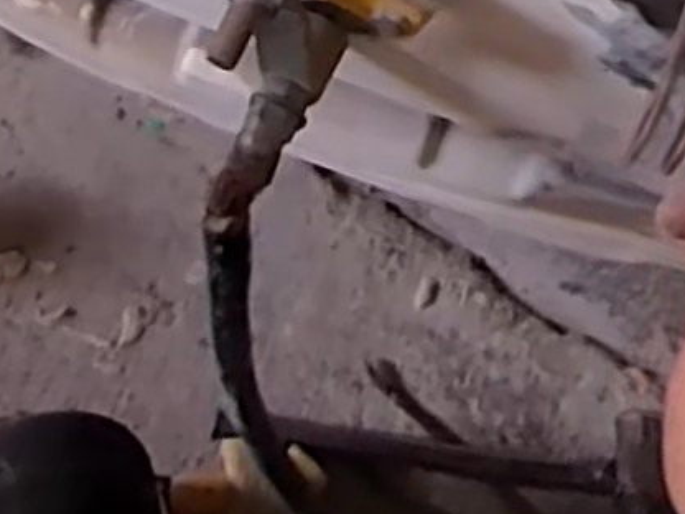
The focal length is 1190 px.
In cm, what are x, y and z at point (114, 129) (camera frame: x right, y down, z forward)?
(-21.0, -11.7, 107.9)

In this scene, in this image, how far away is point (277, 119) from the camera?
40.4 centimetres

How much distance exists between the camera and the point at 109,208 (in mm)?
1049

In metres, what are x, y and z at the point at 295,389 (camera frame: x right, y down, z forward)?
(-0.040, 0.109, 1.008)

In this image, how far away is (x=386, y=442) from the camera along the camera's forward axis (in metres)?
1.00

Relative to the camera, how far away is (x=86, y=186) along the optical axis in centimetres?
106.1

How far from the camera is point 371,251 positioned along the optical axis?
3.455 feet

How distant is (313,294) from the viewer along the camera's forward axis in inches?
40.51

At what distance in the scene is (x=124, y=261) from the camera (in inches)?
40.42

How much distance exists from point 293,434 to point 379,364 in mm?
91

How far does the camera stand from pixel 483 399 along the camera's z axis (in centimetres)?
102.8

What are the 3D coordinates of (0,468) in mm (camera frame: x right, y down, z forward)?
(-197, 122, 686)

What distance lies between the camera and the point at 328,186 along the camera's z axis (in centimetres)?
109.1
